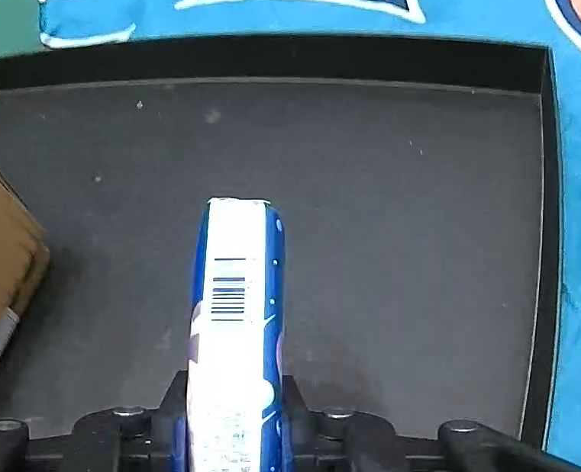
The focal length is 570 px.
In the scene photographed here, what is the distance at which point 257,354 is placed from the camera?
0.108 m

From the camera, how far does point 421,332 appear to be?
0.230 m

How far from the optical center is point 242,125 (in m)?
0.318

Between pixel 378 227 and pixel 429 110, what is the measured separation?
3.11 inches

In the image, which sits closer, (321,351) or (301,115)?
(321,351)

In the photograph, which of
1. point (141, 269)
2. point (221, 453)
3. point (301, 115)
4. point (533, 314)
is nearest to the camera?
point (221, 453)

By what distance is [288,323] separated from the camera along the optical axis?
0.245 m

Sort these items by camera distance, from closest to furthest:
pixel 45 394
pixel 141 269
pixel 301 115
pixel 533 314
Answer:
pixel 533 314, pixel 45 394, pixel 141 269, pixel 301 115

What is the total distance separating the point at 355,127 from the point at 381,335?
119mm

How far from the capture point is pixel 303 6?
14.84 inches

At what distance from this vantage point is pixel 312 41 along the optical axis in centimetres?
30.7

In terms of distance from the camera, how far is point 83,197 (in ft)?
1.031

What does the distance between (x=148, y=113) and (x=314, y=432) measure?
0.935 ft

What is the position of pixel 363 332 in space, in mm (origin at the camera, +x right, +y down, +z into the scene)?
(31, 40, 235)

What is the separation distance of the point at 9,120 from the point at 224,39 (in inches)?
7.12

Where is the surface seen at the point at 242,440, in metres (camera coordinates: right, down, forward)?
(-0.008, 0.038, 0.101)

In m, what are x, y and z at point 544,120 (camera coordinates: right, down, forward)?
(0.131, -0.059, 0.268)

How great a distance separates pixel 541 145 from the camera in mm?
267

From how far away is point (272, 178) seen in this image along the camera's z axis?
291mm

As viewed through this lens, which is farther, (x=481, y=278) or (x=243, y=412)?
(x=481, y=278)

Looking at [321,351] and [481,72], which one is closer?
[321,351]

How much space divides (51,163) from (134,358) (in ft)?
0.521

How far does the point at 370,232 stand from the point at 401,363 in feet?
0.214
